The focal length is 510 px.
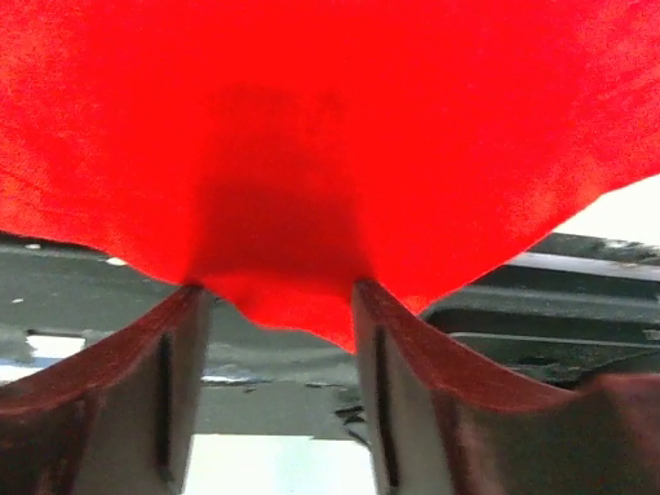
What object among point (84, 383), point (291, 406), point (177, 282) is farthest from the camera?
point (291, 406)

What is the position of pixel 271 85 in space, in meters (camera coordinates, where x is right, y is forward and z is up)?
(-0.011, 0.092, 0.030)

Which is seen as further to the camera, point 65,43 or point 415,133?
point 415,133

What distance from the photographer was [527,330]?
6.85 inches

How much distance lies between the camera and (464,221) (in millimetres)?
126

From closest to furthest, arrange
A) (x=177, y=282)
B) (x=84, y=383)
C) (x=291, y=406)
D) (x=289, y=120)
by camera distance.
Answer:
(x=84, y=383), (x=289, y=120), (x=177, y=282), (x=291, y=406)

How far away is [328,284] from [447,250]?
3.3cm

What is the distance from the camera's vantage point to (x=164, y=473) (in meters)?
0.094

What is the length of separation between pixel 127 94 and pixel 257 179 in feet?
0.103

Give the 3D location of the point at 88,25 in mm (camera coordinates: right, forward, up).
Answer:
(-41, 81, 37)

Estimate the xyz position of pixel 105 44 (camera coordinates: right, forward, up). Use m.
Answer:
(-0.039, 0.084, 0.035)

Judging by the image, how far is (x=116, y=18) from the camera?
81mm

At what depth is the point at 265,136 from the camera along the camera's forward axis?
0.101 m

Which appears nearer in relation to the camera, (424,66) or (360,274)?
(424,66)

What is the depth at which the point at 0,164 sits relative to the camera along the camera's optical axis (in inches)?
4.06

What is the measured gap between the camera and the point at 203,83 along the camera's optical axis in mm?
90

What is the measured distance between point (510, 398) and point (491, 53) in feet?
0.195

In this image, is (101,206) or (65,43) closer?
(65,43)

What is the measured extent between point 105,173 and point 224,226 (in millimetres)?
29

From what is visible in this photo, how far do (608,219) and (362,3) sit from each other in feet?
0.301

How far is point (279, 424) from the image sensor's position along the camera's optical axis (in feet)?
0.729

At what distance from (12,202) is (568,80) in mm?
122

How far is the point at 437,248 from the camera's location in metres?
0.132
